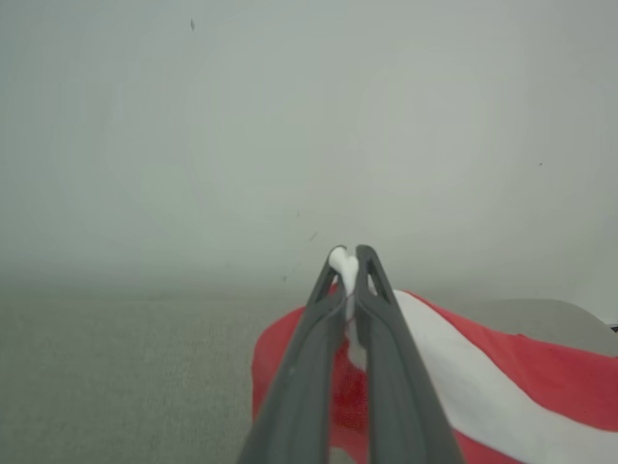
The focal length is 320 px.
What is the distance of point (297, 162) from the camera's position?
1.338 ft

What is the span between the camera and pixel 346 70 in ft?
1.171

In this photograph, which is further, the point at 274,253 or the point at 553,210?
the point at 553,210

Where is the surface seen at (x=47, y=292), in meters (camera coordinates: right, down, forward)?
(-0.344, 0.079, 0.441)

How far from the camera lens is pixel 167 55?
1.046ft

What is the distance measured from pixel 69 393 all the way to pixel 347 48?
39.8 centimetres

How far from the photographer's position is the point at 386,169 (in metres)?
0.441

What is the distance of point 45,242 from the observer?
0.403m

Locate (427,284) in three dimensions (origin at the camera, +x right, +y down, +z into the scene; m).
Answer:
(0.235, 0.105, 0.605)

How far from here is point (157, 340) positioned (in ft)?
0.930

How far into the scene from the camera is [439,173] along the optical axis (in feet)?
1.520

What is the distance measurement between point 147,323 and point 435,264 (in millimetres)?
475

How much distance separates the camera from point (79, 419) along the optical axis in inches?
8.53

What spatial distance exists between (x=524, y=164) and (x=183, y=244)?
550 mm

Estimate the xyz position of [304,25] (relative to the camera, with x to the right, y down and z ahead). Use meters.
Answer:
(-0.005, -0.219, 0.325)

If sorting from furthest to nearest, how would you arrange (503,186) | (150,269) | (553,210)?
(553,210)
(503,186)
(150,269)

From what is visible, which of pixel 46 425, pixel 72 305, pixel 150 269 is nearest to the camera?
pixel 46 425

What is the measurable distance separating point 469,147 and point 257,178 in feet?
1.040

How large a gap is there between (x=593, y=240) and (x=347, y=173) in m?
0.661

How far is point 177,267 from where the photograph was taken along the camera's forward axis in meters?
0.463

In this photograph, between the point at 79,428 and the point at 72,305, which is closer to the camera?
the point at 79,428

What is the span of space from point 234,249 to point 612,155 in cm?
71.2

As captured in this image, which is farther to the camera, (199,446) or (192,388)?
(192,388)
